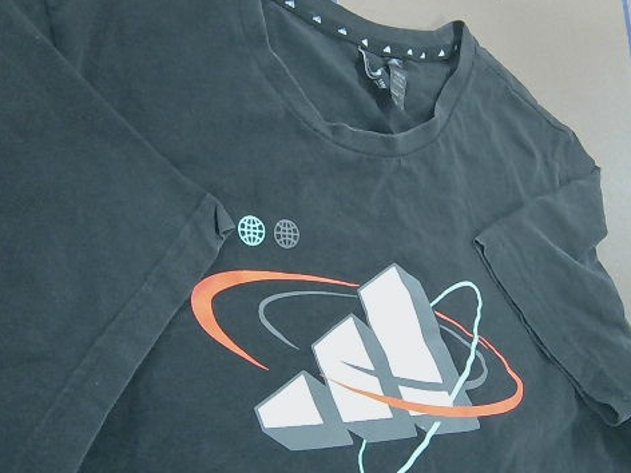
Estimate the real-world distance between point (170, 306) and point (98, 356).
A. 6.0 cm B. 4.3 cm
B. 4.3 cm
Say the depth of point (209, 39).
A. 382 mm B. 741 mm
A. 382 mm
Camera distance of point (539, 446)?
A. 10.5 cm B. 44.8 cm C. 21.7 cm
B. 44.8 cm
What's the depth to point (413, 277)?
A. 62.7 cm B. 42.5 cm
B. 42.5 cm
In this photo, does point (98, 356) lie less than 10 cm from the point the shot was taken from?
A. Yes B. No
B. No
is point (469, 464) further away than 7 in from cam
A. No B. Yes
B. Yes
